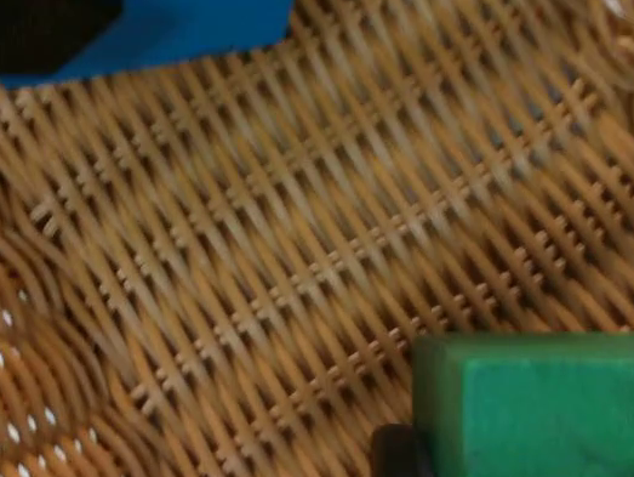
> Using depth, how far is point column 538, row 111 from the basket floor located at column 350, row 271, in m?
0.056 meters
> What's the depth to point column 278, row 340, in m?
0.170 meters
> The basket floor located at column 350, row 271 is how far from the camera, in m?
0.170 meters
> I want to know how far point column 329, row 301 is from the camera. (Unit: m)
0.170 meters
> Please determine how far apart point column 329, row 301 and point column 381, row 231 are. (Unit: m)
0.020 meters
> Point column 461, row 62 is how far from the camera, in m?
0.176 meters
